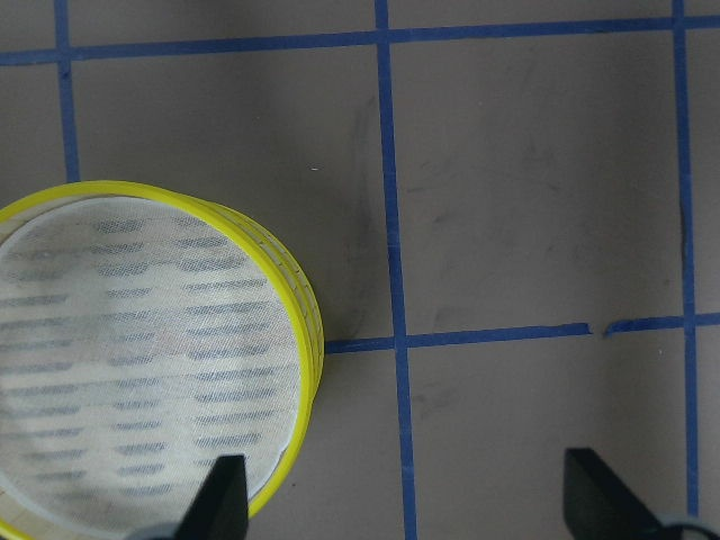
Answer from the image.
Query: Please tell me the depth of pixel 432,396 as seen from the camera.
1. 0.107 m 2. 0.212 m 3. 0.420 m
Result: 3. 0.420 m
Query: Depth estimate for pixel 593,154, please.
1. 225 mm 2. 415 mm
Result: 2. 415 mm
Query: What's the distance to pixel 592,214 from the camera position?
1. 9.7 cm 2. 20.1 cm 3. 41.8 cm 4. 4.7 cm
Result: 3. 41.8 cm
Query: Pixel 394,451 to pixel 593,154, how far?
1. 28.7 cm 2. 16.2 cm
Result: 1. 28.7 cm
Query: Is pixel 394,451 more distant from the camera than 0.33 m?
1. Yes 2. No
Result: 1. Yes
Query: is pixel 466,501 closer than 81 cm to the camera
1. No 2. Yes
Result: 2. Yes
